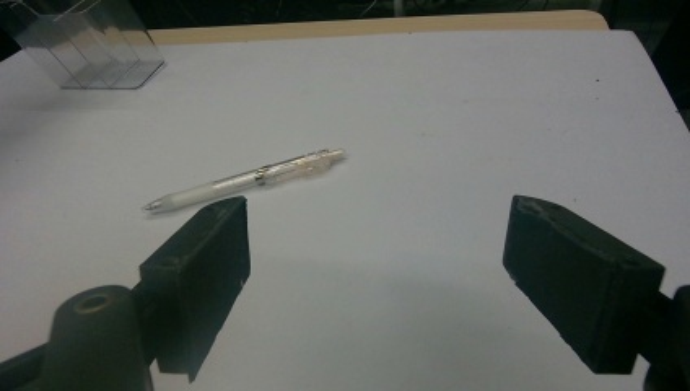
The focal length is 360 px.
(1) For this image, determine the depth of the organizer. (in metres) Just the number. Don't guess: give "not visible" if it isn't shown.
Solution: 0.367
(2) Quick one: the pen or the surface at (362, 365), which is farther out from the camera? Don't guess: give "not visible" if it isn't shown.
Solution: pen
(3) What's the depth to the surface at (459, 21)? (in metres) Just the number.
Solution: 0.410
